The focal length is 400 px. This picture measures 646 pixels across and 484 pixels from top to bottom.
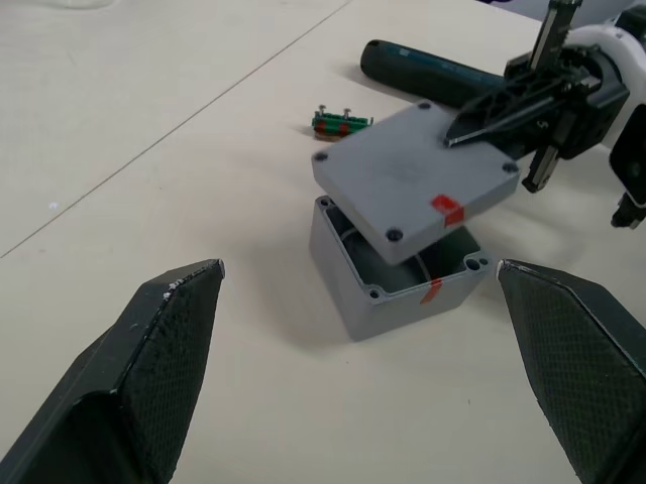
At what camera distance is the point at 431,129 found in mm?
207

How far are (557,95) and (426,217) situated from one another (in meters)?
0.105

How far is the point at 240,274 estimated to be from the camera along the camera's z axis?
0.235 m

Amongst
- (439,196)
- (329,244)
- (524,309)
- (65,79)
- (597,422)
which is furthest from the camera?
(65,79)

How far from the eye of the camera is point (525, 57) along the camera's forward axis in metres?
0.228

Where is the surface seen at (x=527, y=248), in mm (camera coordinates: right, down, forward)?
(143, 7, 278)

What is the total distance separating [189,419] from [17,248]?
8.58 inches

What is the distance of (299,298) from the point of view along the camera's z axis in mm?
230

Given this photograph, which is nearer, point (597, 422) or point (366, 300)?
point (597, 422)

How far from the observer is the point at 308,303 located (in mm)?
229

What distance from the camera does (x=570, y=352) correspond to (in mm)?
72

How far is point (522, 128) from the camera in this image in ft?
0.683

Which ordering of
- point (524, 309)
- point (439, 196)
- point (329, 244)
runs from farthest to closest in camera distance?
point (329, 244) > point (439, 196) > point (524, 309)

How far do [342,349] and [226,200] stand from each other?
0.423 ft

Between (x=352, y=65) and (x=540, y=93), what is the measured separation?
24.7 centimetres

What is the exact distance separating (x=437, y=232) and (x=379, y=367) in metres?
0.081

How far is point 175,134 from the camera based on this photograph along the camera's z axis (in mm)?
311

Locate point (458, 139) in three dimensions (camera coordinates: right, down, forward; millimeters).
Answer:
(67, -49, 196)

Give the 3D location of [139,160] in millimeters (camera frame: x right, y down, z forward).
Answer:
(-133, -57, 288)

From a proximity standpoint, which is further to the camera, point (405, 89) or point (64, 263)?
point (405, 89)

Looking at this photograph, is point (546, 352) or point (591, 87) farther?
point (591, 87)

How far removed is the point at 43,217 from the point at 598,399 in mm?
289

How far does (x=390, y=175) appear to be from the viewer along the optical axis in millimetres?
192
